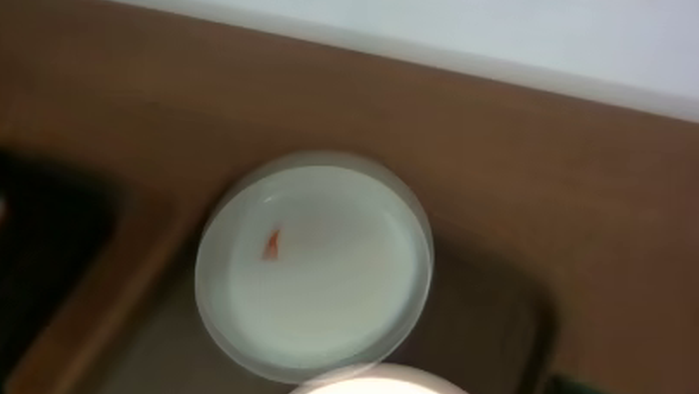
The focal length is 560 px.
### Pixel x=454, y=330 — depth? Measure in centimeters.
44.2 cm

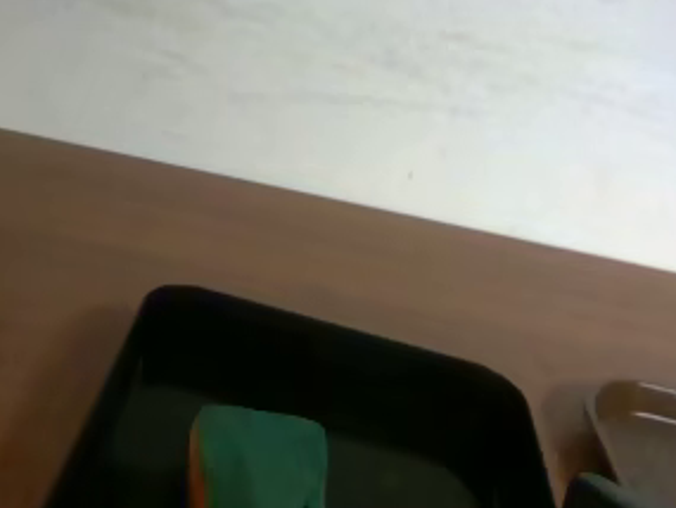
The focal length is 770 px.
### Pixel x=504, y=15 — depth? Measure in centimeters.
60.0 cm

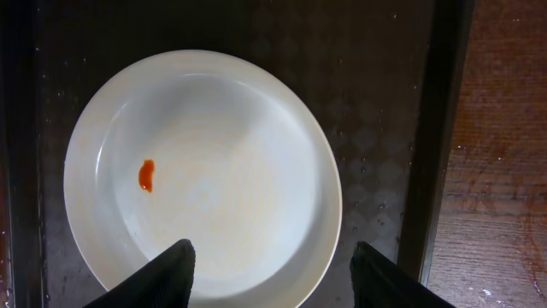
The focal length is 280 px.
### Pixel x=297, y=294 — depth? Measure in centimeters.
18.5 cm

